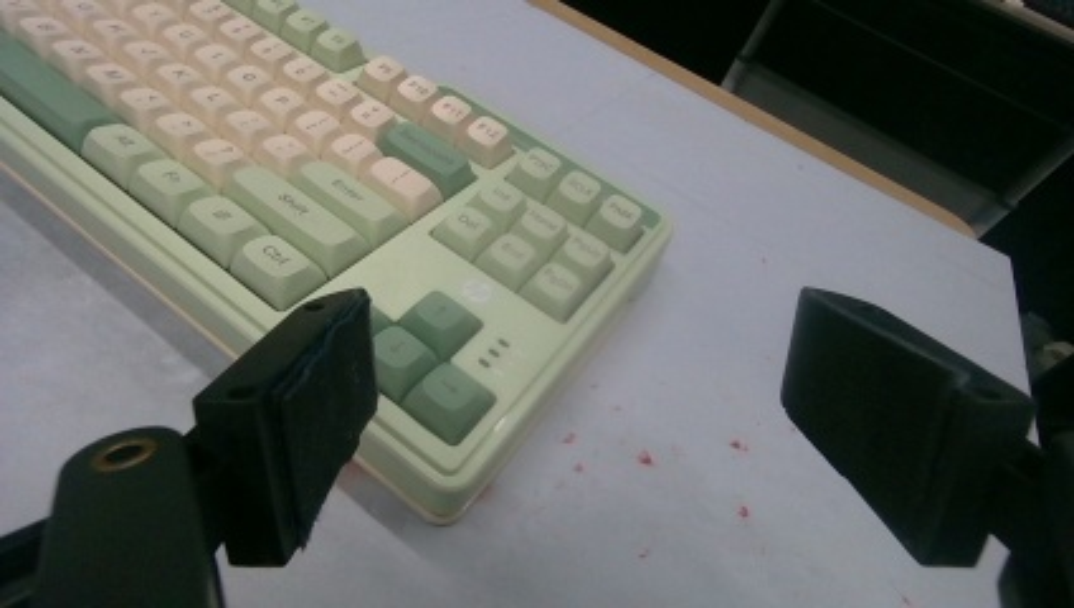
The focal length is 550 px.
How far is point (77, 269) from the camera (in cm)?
17.5
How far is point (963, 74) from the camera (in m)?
1.309
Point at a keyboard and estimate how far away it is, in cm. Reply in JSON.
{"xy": [277, 171], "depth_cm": 19.2}
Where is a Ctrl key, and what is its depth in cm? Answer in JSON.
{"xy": [274, 269], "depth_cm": 16.1}
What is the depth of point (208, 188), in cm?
17.8
